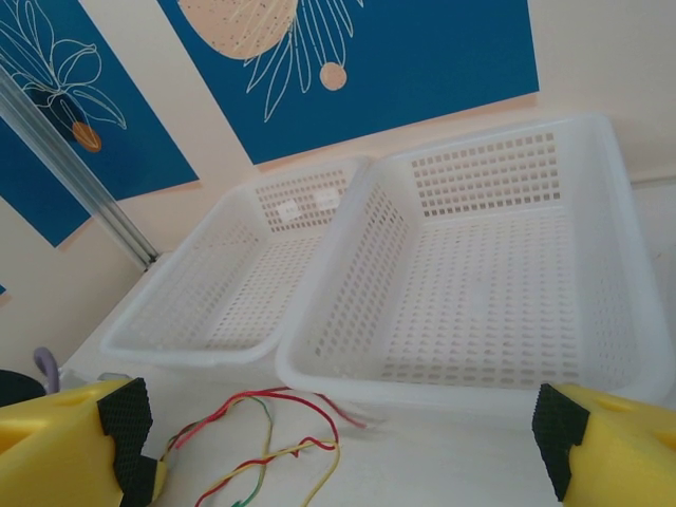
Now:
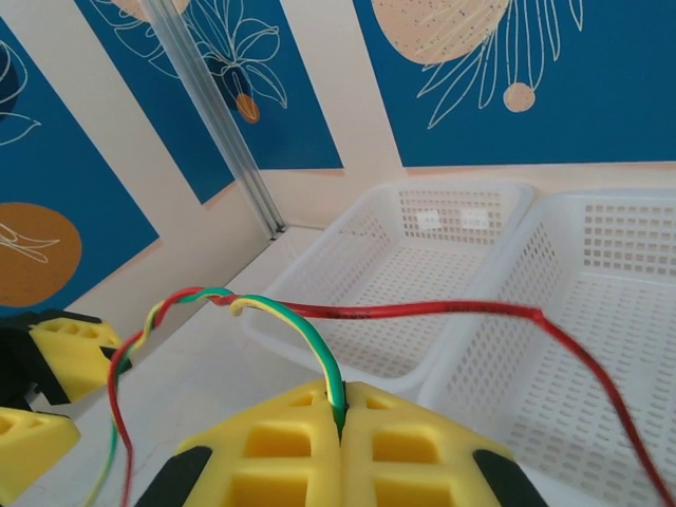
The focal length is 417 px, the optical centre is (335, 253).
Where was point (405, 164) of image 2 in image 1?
[254, 161]
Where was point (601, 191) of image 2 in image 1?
[420, 147]
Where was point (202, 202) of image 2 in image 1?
[54, 244]
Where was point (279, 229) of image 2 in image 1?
[152, 259]
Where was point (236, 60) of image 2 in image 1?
[60, 87]
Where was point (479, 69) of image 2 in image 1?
[292, 55]
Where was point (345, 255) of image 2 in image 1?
[212, 259]
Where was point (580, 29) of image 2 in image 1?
[362, 5]
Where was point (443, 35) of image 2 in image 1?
[252, 28]
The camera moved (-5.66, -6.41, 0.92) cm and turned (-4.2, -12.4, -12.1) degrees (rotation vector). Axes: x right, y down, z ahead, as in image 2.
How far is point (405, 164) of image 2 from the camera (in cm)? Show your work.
In image 1: (254, 161)
Lens distortion: small
Without the rotation = (254, 161) rotated by (4.2, 12.4, 12.1) degrees = (368, 124)
Parallax in y = 124 - 164 = -40 px
Pixels from centre = 124 - 253 = -129 px
Depth = (focal length * move down - pixels from centre * move ahead) / parallax = (417 * (-6.41) - (-129) * 0.92) / (-40) = (-2672.97 - (-118.68)) / (-40) = -2554.29 / (-40) = 63.9 cm
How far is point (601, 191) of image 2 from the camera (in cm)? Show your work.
In image 1: (420, 147)
Lens distortion: small
Without the rotation = (420, 147) rotated by (4.2, 12.4, 12.1) degrees = (549, 137)
Parallax in y = 137 - 191 = -54 px
Pixels from centre = 137 - 253 = -116 px
Depth = (focal length * move down - pixels from centre * move ahead) / parallax = (417 * (-6.41) - (-116) * 0.92) / (-54) = (-2672.97 - (-106.72)) / (-54) = -2566.25 / (-54) = 47.5 cm
